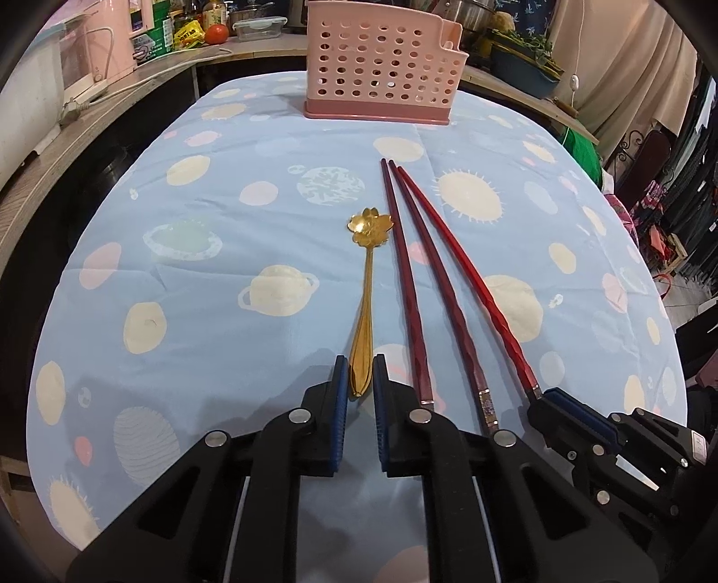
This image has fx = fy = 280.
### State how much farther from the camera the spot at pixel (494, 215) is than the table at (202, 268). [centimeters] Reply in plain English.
The spot at pixel (494, 215) is farther from the camera than the table at (202, 268) by 5.8 cm.

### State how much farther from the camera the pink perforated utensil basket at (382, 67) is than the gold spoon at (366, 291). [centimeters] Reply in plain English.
The pink perforated utensil basket at (382, 67) is farther from the camera than the gold spoon at (366, 291) by 6.8 cm.

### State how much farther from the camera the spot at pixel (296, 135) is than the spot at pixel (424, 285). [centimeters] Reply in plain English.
The spot at pixel (296, 135) is farther from the camera than the spot at pixel (424, 285) by 7.8 cm.

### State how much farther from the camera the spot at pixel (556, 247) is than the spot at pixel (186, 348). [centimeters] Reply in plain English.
The spot at pixel (556, 247) is farther from the camera than the spot at pixel (186, 348) by 7.6 cm.

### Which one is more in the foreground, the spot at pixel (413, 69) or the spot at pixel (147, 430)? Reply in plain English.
Depth-wise, of the spot at pixel (413, 69) and the spot at pixel (147, 430), the nearer is the spot at pixel (147, 430).

